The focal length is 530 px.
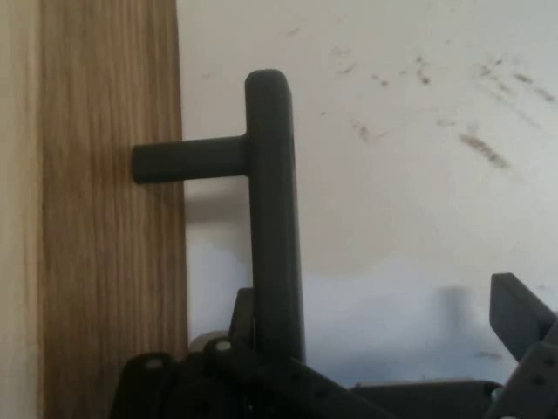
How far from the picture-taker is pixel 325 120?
242 millimetres

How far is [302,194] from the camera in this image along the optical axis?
0.786ft

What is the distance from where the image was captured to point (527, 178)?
0.736 ft

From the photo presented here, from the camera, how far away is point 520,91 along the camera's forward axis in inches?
9.00

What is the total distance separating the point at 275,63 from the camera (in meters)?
0.249

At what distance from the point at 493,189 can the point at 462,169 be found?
0.050 ft

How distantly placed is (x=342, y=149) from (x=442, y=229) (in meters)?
0.056

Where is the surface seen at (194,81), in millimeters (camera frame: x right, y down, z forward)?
(-41, -61, 254)

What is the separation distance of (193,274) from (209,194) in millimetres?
38

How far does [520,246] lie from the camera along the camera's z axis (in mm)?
222

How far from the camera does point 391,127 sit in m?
0.236

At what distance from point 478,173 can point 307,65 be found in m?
0.090

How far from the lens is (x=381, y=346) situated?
0.226 m

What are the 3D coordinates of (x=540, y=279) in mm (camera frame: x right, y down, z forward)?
(107, 29, 219)

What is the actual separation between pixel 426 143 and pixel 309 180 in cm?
5.4

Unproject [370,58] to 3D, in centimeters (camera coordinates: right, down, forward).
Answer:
(4.2, -6.9, 24.1)

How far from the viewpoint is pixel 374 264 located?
231mm

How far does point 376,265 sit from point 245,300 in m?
0.084
